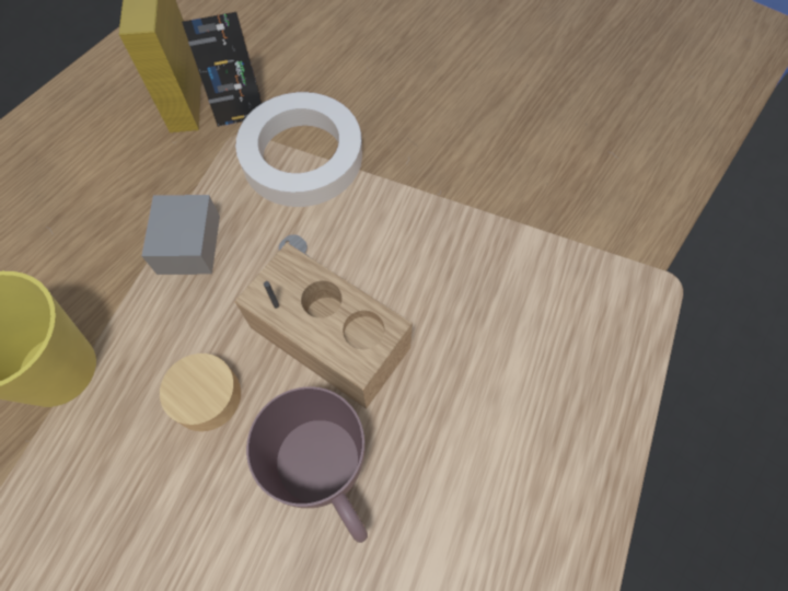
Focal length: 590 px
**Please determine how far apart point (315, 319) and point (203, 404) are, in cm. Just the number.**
10.6

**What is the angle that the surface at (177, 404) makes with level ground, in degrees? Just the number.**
0

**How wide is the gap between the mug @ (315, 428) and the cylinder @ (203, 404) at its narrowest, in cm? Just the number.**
4.1

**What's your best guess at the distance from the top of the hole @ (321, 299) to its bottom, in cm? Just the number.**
3.1

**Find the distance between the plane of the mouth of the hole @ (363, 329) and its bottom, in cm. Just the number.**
1.2

